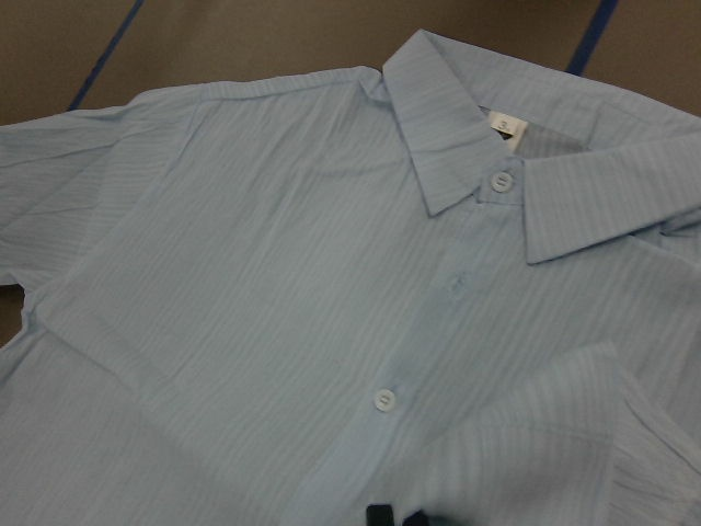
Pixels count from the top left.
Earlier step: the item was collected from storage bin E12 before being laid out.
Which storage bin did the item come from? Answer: Bin E12
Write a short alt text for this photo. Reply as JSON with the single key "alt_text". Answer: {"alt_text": "A pale blue striped shirt with a collar and white buttons lying on a brown surface with dark blue lines"}
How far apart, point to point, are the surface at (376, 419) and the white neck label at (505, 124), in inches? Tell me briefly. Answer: Around 7.8 inches.
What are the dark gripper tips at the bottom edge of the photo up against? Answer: Pale blue fabric
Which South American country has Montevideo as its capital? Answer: Uruguay
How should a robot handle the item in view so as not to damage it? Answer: Grip gently, without pulling on the buttons
